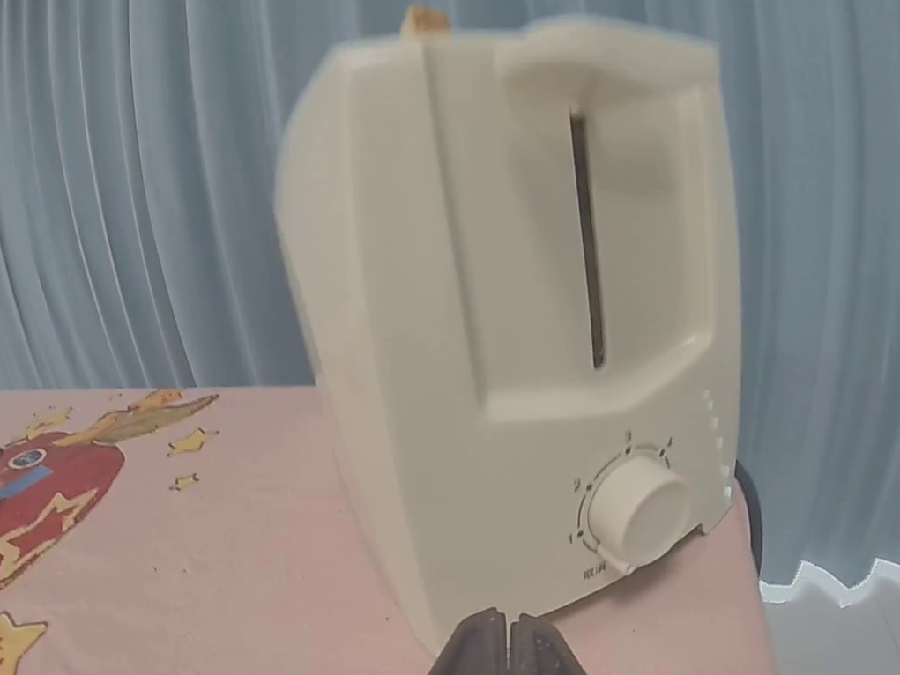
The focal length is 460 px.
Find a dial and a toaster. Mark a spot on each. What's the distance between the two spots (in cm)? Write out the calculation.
Dial: pixel (638, 512), depth: about 11.4 cm
Toaster: pixel (509, 211), depth: about 9.3 cm
Offset across the image: about 7.7 cm
Depth offset = 11.4 - 9.3 = 2.1 cm
Distance = sqrt(offset across the image^2 + depth offset^2) = sqrt(7.7^2 + 2.1^2) = 8.0 cm
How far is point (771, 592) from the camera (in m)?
0.945
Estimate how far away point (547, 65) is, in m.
0.085
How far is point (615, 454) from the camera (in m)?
0.116
